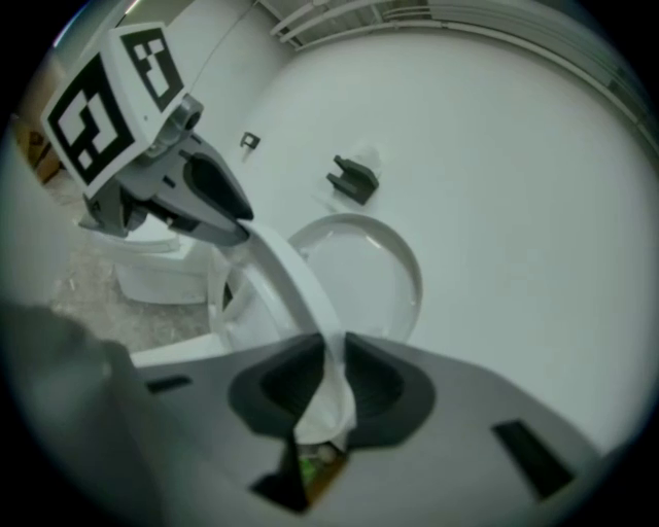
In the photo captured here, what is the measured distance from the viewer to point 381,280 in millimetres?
311

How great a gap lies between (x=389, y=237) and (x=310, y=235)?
186 millimetres

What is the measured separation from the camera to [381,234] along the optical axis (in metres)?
0.319

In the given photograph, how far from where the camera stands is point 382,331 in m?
0.287

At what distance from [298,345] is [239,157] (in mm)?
1754

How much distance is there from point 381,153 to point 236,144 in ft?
5.760

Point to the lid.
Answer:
(376,273)

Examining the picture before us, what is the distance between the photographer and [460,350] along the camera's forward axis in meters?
0.341

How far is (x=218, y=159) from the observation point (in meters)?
0.126

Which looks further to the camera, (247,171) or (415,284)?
(247,171)

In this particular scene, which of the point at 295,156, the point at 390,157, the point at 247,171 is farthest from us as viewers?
the point at 247,171

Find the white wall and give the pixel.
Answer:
(494, 153)

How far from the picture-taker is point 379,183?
20.08 inches

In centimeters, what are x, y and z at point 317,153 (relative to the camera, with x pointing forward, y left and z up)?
(67.1, 8.0, 52.2)

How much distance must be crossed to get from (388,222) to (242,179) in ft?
3.992

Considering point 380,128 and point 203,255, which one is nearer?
point 380,128

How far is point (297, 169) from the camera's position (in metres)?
0.734

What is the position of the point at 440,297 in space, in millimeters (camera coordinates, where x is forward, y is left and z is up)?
(392, -310, -111)

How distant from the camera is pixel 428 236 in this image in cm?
42.1
